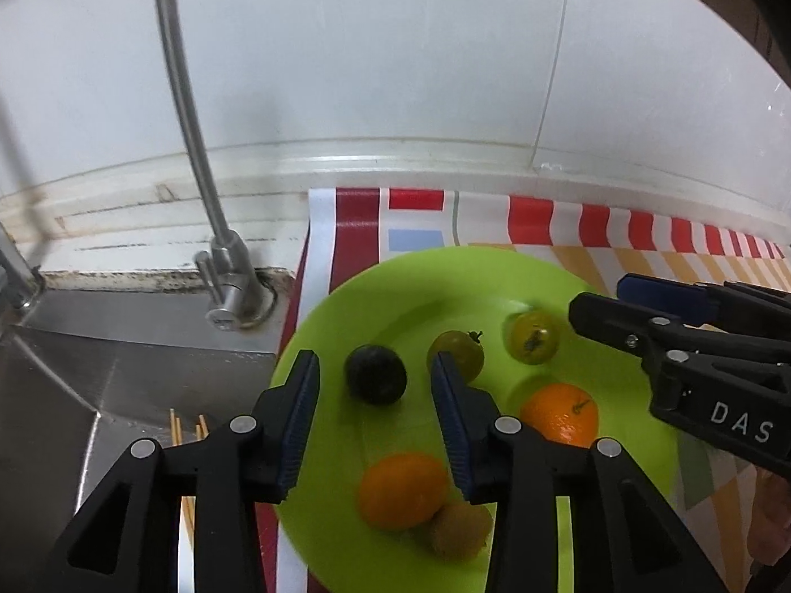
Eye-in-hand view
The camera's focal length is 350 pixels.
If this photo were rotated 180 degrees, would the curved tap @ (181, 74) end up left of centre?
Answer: No
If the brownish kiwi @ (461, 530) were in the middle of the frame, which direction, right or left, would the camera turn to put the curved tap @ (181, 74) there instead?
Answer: Left
